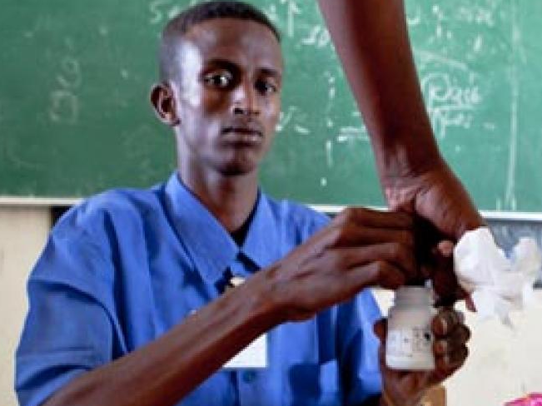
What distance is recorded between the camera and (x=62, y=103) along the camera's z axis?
8.14 ft

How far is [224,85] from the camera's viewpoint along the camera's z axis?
180 cm

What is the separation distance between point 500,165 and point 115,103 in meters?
1.22

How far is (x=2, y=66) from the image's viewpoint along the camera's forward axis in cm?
243

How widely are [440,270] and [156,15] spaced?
1616mm

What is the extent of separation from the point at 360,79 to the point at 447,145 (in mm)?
2314

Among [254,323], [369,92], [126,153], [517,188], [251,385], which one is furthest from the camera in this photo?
[517,188]

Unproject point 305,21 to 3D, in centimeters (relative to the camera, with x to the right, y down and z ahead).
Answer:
(10, -50, 280)

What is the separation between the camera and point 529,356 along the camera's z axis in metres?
3.10

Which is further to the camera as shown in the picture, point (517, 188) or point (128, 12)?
point (517, 188)

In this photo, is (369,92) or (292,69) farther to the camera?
(292,69)

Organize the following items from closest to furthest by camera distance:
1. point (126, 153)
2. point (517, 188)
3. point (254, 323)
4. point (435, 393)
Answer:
point (254, 323) → point (435, 393) → point (126, 153) → point (517, 188)

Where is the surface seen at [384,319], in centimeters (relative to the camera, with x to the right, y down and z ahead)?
(16, 16, 141)

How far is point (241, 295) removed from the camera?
136 cm

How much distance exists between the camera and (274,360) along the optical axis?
168 cm

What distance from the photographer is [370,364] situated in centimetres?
176

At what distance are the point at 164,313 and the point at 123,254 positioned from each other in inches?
4.6

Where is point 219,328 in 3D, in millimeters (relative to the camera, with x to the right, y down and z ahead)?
(-69, 169, 1365)

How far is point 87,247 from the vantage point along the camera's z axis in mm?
1596

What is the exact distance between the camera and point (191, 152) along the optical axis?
1.81 metres

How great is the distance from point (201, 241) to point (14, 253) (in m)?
0.89

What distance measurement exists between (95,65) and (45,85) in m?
0.14

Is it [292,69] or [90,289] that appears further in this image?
[292,69]
